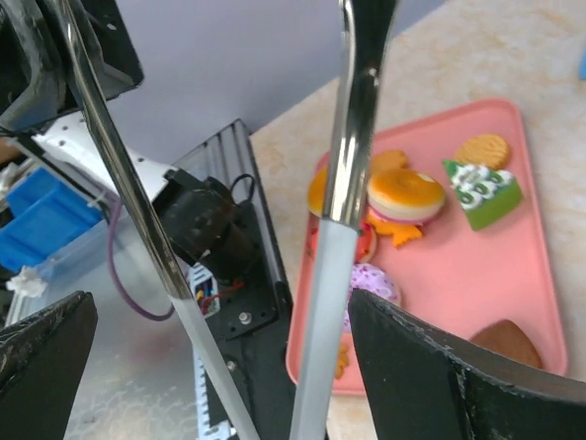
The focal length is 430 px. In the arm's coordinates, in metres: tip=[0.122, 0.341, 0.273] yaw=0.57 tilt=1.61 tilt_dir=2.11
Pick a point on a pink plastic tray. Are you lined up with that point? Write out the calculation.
Pink plastic tray: at (472, 279)
Where the gripper would land, going straight down: (222, 299)
Offset right in the image ≈ 0.082 m
Offset up in the image ≈ 0.132 m
Image right, in the arm's axes = (cos(yaw), sin(yaw)) = (cos(0.57), sin(0.57)) = (0.842, 0.540)
Image up, in the arm's axes = (-sin(yaw), cos(yaw)) = (-0.540, 0.842)
Move = offset right · image right + offset up · image up = 0.082 · (0.842, 0.540) + 0.132 · (-0.540, 0.842) = (-0.002, 0.155) m
Target = tip + move = (0.122, 0.341) + (-0.002, 0.155) = (0.120, 0.496) m
Length of the move = √((-0.002)² + 0.155²) = 0.155 m
Lined up (within 0.02 m)? 0.155 ≥ 0.02, so no
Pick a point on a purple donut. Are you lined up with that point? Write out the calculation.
Purple donut: at (371, 279)
Where the gripper would land, going straight down: (222, 299)
Offset right in the image ≈ 0.006 m
Offset up in the image ≈ 0.147 m
Image right, in the arm's axes = (cos(yaw), sin(yaw)) = (cos(0.57), sin(0.57)) = (0.842, 0.540)
Image up, in the arm's axes = (-sin(yaw), cos(yaw)) = (-0.540, 0.842)
Move = offset right · image right + offset up · image up = 0.006 · (0.842, 0.540) + 0.147 · (-0.540, 0.842) = (-0.074, 0.127) m
Target = tip + move = (0.122, 0.341) + (-0.074, 0.127) = (0.048, 0.468) m
Length of the move = √((-0.074)² + 0.127²) = 0.147 m
Lined up (within 0.02 m)? 0.147 ≥ 0.02, so no
